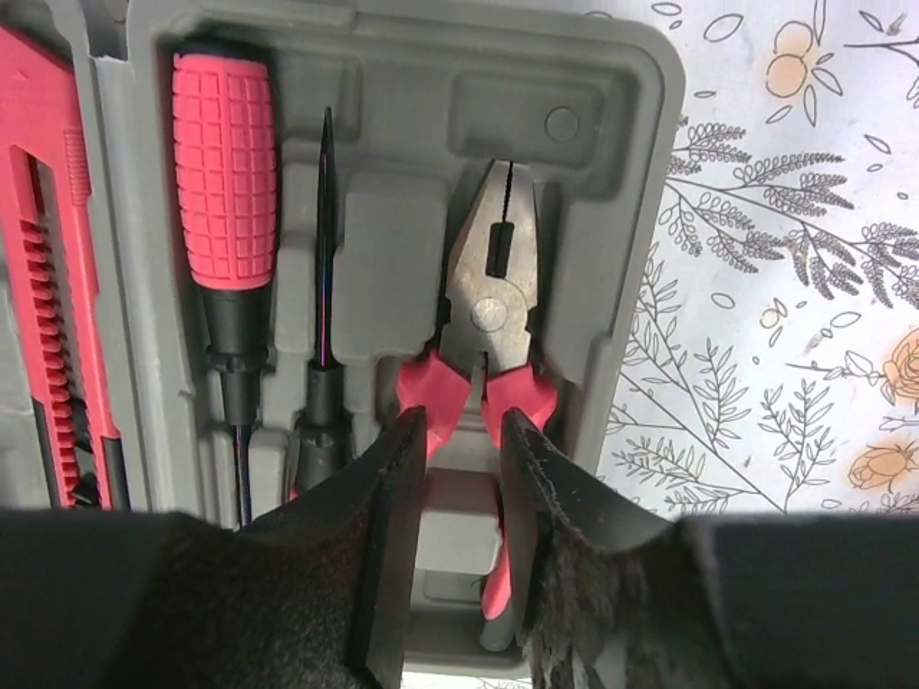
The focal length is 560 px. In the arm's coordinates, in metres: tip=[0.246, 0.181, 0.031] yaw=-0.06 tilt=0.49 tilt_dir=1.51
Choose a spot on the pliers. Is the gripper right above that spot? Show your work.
Pliers: at (490, 290)
Spot straight below the gripper: (462, 414)
Offset right in the picture ~ 0.007 m
Offset up in the picture ~ 0.033 m
Picture right, in the arm's axes = (cos(yaw), sin(yaw)) = (cos(-0.06), sin(-0.06)) = (0.998, -0.060)
Picture up, in the arm's axes = (-sin(yaw), cos(yaw)) = (0.060, 0.998)
Move = offset right * picture right + offset up * picture up = 0.007 * (0.998, -0.060) + 0.033 * (0.060, 0.998) = (0.009, 0.033) m
New position = tip + move = (0.246, 0.181) + (0.009, 0.033) = (0.255, 0.214) m
Distance to move = sqrt(0.009**2 + 0.033**2) = 0.034 m
Lined up (within 0.02 m)? 0.034 >= 0.02, so no
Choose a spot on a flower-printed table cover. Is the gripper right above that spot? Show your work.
Flower-printed table cover: at (767, 394)
Spot straight below the gripper: (462, 414)
Offset right in the picture ~ 0.098 m
Offset up in the picture ~ -0.007 m, after correcting for the viewing angle (in raw pixels, the point is above the landing spot)
Picture right, in the arm's axes = (cos(yaw), sin(yaw)) = (cos(-0.06), sin(-0.06)) = (0.998, -0.060)
Picture up, in the arm's axes = (-sin(yaw), cos(yaw)) = (0.060, 0.998)
Move = offset right * picture right + offset up * picture up = 0.098 * (0.998, -0.060) + (-0.007) * (0.060, 0.998) = (0.097, -0.013) m
New position = tip + move = (0.246, 0.181) + (0.097, -0.013) = (0.343, 0.168) m
Distance to move = sqrt(0.097**2 + (-0.013)**2) = 0.098 m
Lined up (within 0.02 m)? 0.098 >= 0.02, so no
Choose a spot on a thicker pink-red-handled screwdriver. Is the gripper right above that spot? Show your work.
Thicker pink-red-handled screwdriver: at (221, 89)
Spot straight below the gripper: (462, 414)
Offset right in the picture ~ -0.053 m
Offset up in the picture ~ 0.080 m
Picture right, in the arm's axes = (cos(yaw), sin(yaw)) = (cos(-0.06), sin(-0.06)) = (0.998, -0.060)
Picture up, in the arm's axes = (-sin(yaw), cos(yaw)) = (0.060, 0.998)
Move = offset right * picture right + offset up * picture up = -0.053 * (0.998, -0.060) + 0.080 * (0.060, 0.998) = (-0.048, 0.083) m
New position = tip + move = (0.246, 0.181) + (-0.048, 0.083) = (0.198, 0.264) m
Distance to move = sqrt((-0.048)**2 + 0.083**2) = 0.096 m
Lined up (within 0.02 m)? 0.096 >= 0.02, so no
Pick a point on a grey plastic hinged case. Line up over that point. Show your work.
Grey plastic hinged case: at (438, 89)
Spot straight below the gripper: (462, 414)
Offset right in the picture ~ -0.006 m
Offset up in the picture ~ 0.081 m
Picture right, in the arm's axes = (cos(yaw), sin(yaw)) = (cos(-0.06), sin(-0.06)) = (0.998, -0.060)
Picture up, in the arm's axes = (-sin(yaw), cos(yaw)) = (0.060, 0.998)
Move = offset right * picture right + offset up * picture up = -0.006 * (0.998, -0.060) + 0.081 * (0.060, 0.998) = (-0.001, 0.081) m
New position = tip + move = (0.246, 0.181) + (-0.001, 0.081) = (0.245, 0.262) m
Distance to move = sqrt((-0.001)**2 + 0.081**2) = 0.081 m
Lined up already (within 0.02 m)? 0.081 >= 0.02, so no
